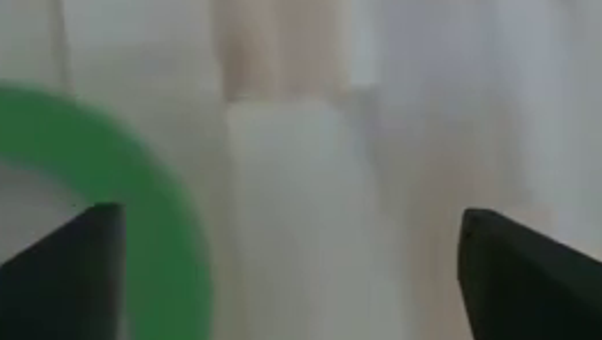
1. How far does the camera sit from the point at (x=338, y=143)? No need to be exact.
21cm.
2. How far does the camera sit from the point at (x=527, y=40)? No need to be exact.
22cm.
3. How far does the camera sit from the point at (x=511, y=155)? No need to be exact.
22cm.
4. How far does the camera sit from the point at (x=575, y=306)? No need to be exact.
8cm.
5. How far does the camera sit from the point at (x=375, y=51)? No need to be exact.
21cm.
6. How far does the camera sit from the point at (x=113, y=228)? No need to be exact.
10cm.
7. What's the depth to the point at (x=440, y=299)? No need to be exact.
22cm.
